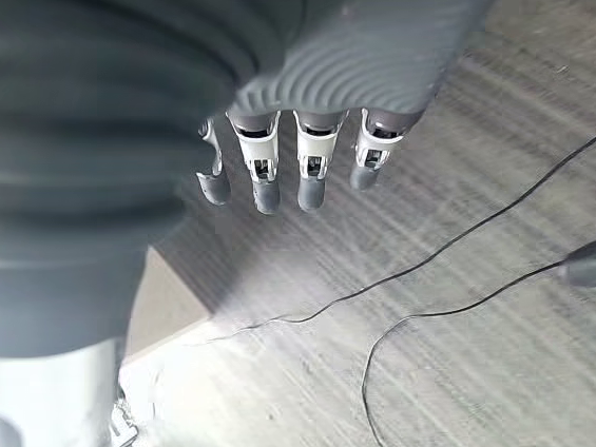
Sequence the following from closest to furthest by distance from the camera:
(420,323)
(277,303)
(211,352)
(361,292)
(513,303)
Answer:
(513,303)
(420,323)
(361,292)
(277,303)
(211,352)

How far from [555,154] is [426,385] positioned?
53.5cm

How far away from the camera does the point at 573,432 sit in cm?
59.8

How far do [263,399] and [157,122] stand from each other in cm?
132.0

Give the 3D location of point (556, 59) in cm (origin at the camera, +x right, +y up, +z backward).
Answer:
(36.4, 23.0, -50.5)

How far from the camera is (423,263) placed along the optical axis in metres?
0.69

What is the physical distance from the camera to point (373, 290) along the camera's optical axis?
0.78m

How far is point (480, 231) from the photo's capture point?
0.62 metres

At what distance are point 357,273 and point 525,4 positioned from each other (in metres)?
0.55

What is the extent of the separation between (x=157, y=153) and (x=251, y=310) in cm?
107.8

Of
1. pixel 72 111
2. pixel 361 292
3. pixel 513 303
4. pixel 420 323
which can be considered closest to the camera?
pixel 72 111

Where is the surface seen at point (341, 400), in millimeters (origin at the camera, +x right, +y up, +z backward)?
(126, -515, -938)

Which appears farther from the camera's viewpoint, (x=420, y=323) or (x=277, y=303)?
(x=277, y=303)

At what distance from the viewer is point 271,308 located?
40.17 inches

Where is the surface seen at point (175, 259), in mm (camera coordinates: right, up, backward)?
(-488, -147, -1301)

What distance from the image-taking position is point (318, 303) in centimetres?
89.7

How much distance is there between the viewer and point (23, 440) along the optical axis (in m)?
0.06

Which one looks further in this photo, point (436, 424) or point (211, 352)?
point (211, 352)

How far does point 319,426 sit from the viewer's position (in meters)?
1.03

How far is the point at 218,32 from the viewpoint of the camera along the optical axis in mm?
64

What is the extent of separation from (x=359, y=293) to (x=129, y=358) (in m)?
0.74

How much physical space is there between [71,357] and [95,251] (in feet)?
0.07

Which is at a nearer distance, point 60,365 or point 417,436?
point 60,365
